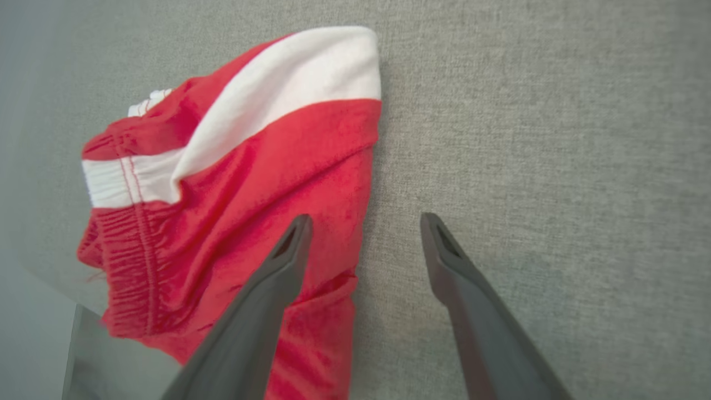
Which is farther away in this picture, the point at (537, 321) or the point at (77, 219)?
point at (77, 219)
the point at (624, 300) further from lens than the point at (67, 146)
nope
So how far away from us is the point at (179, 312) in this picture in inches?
4.9
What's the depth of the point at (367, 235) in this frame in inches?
5.2
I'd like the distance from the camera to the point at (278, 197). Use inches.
4.6
